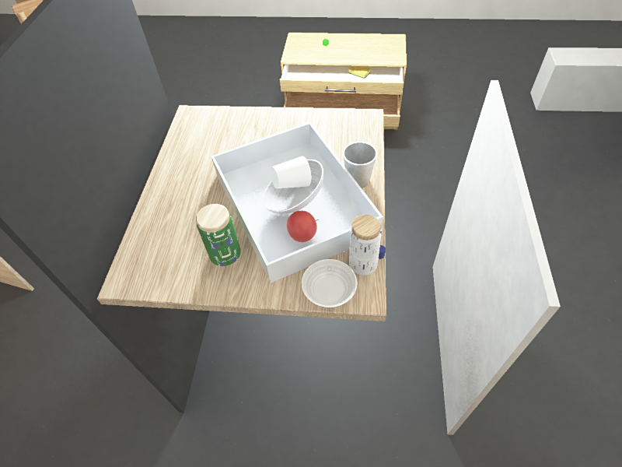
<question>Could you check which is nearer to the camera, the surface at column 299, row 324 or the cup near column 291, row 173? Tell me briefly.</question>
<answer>That would be the cup near column 291, row 173.</answer>
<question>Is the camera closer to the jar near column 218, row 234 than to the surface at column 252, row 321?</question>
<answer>Yes.</answer>
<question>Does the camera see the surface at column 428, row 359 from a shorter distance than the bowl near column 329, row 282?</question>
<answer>No.</answer>
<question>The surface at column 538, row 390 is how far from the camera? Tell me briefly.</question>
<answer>Estimated at 1.76 meters.</answer>
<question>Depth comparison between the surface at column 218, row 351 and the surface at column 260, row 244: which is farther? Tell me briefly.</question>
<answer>It's the surface at column 218, row 351.</answer>
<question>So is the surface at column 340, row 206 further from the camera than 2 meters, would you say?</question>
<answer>No.</answer>
